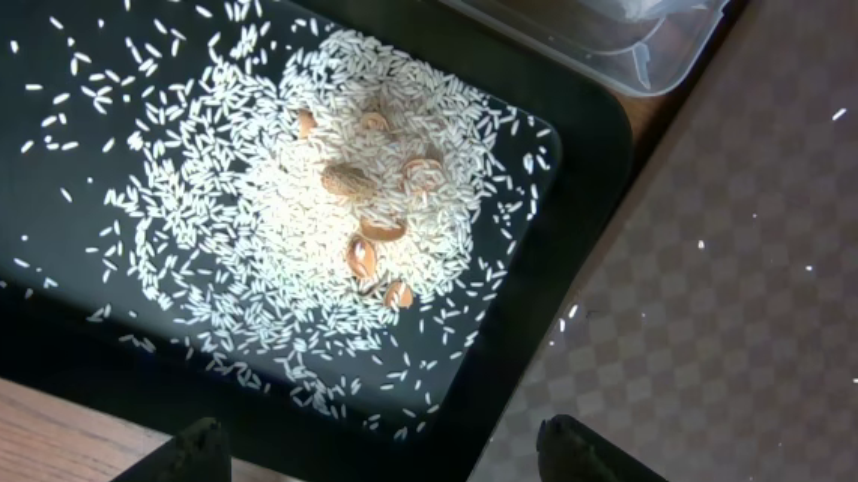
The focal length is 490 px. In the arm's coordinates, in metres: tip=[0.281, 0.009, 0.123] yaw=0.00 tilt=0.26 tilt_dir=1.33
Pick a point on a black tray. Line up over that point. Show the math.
Black tray: pixel (44, 355)
Where the gripper would land: (359, 289)
Error right in the image: about -0.132 m
Error up in the image: about -0.024 m
Image right, in the arm's axes = (cos(yaw), sin(yaw)) = (cos(0.00), sin(0.00)) = (1.000, 0.000)
Image up, in the arm's axes = (-sin(yaw), cos(yaw)) = (0.000, 1.000)
Move = error right * image right + error up * image up = -0.132 * (1.000, 0.000) + (-0.024) * (0.000, 1.000) = (-0.132, -0.024) m
Goal = tip + move = (0.281, 0.009) + (-0.132, -0.024) = (0.149, -0.015) m
Length of the move = sqrt((-0.132)^2 + (-0.024)^2) = 0.134 m
Lined up already (within 0.02 m)? 0.134 >= 0.02, so no
